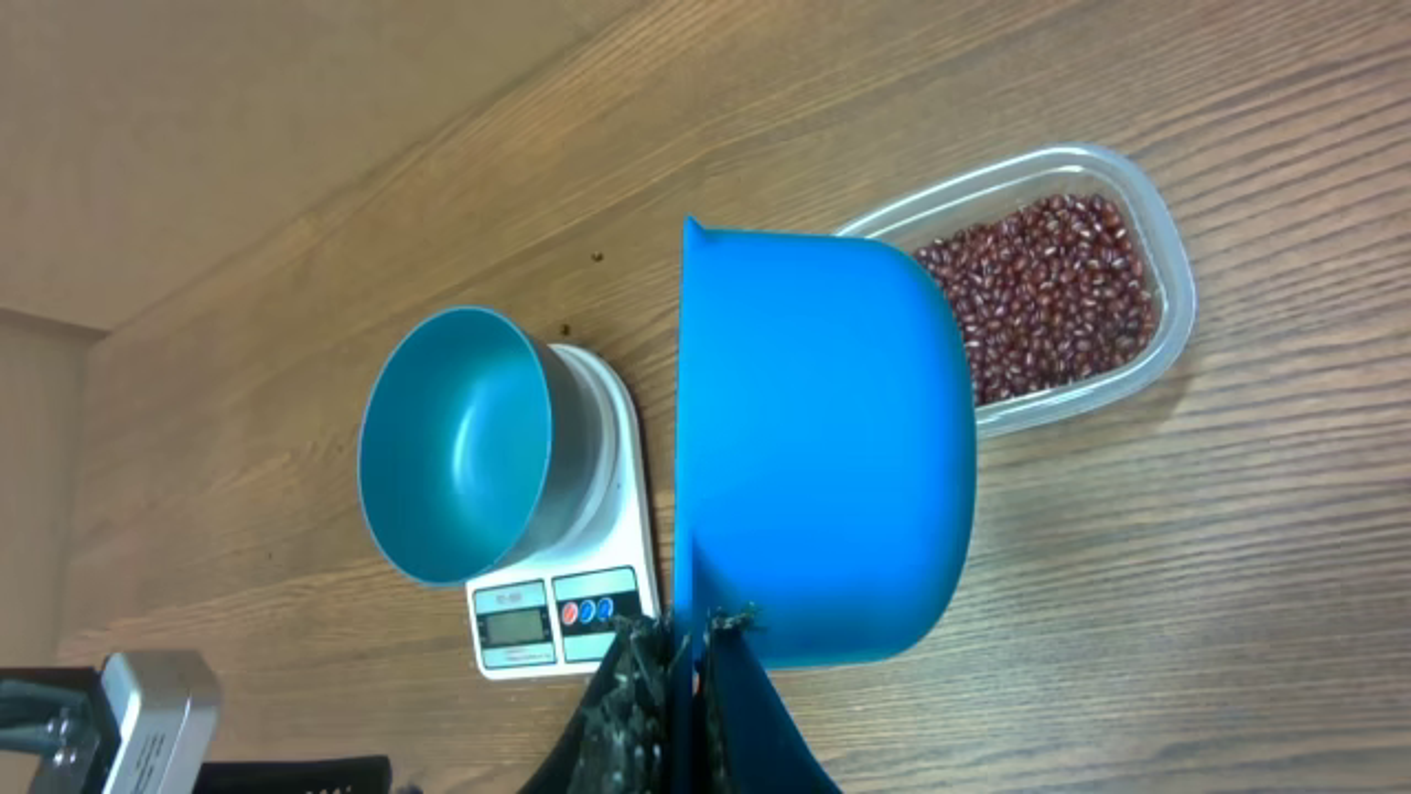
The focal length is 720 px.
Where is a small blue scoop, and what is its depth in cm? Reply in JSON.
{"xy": [825, 409], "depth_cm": 9.6}
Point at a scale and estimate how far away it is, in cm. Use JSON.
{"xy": [545, 603], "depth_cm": 47.1}
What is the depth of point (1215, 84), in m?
0.347
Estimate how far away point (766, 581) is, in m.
0.093
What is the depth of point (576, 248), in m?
0.539
